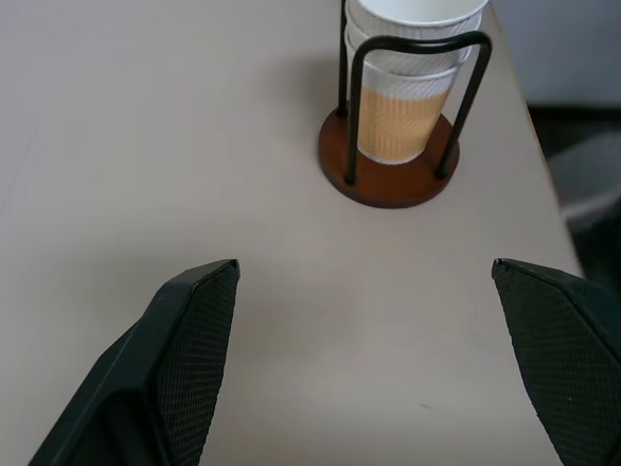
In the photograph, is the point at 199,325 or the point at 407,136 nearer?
the point at 199,325

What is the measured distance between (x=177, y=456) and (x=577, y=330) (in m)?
0.07

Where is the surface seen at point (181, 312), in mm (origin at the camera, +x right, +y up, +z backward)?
(-22, -13, -70)

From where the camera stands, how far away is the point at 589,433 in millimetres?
66

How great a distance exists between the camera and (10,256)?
0.29 meters

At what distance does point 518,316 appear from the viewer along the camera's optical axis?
0.301 ft

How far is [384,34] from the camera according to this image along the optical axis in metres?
0.21

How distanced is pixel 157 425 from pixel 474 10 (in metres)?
0.22

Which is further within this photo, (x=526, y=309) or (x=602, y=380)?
(x=526, y=309)

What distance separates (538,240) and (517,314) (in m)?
0.22

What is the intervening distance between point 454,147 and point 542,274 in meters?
0.21

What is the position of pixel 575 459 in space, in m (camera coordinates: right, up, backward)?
(0.046, -0.039, -0.069)

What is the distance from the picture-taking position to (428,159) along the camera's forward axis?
0.987ft

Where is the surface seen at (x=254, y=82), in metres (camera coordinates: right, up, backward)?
(-0.046, 0.126, -0.354)

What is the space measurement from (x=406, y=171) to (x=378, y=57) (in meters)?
0.09

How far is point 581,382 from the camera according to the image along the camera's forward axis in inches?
2.65

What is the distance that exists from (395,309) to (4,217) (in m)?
0.28

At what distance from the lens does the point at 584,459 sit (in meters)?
0.07

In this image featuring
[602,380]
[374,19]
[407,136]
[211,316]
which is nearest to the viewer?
[602,380]

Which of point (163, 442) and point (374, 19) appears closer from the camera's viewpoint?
point (163, 442)

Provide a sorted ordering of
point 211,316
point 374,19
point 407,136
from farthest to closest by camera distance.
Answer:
point 407,136
point 374,19
point 211,316

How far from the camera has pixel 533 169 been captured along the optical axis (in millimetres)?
305

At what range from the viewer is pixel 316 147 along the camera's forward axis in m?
0.32
